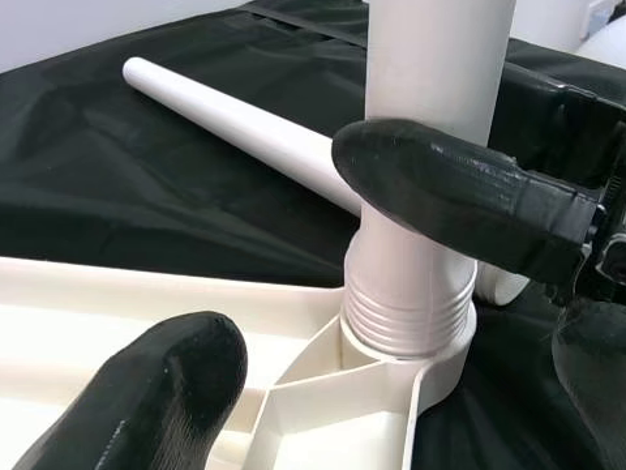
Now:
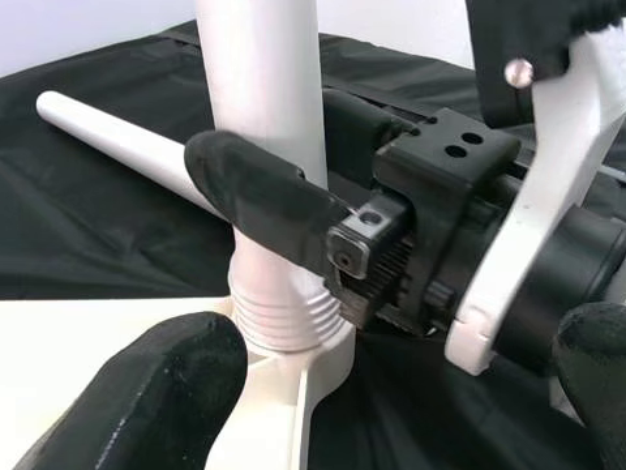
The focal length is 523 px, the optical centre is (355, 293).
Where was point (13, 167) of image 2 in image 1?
[100, 127]
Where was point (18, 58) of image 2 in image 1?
[107, 27]
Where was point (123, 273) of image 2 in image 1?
[201, 229]
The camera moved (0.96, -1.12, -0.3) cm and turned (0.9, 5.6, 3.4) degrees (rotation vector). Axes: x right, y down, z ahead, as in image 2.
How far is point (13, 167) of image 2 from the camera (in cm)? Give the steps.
Same point in image 1: (100, 127)
Lens distortion: too large to triangulate
Depth by eye ≈ 28.7 cm
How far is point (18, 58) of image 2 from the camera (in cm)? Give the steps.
Same point in image 1: (107, 27)
Lens distortion: too large to triangulate
Depth by eye ≈ 39.0 cm
